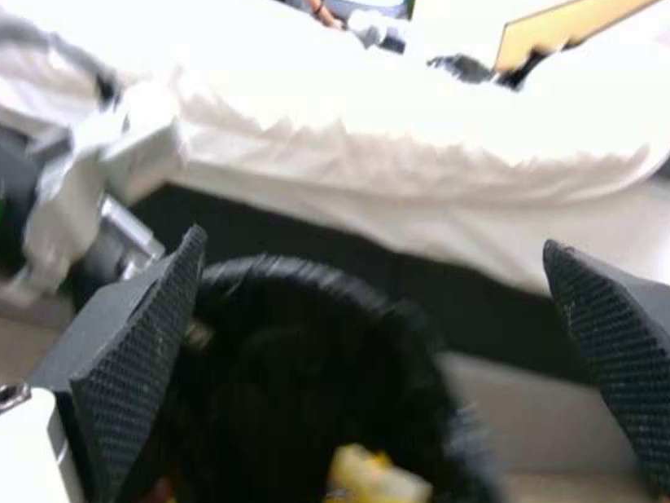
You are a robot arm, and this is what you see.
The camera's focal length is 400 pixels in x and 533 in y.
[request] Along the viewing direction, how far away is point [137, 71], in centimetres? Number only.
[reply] 53.8
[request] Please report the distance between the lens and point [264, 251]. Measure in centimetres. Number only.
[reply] 65.9
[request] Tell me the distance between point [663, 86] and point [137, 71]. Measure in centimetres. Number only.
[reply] 86.5
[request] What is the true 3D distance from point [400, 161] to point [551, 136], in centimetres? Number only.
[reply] 24.7
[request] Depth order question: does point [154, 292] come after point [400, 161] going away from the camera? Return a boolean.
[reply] False
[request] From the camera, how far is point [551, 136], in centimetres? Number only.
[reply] 61.2
